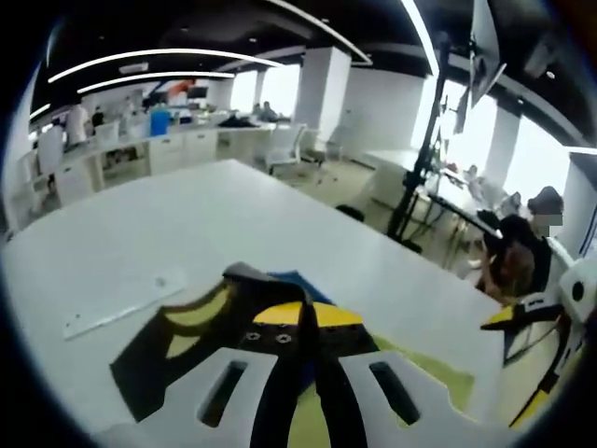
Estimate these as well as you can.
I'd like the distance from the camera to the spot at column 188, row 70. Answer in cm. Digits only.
415.8
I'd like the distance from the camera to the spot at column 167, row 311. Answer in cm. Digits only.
20.7
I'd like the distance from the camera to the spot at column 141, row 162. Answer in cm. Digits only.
281.4
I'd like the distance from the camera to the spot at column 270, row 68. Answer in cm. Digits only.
461.9
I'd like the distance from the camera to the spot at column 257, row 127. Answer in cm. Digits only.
232.0
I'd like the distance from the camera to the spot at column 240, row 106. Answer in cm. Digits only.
538.1
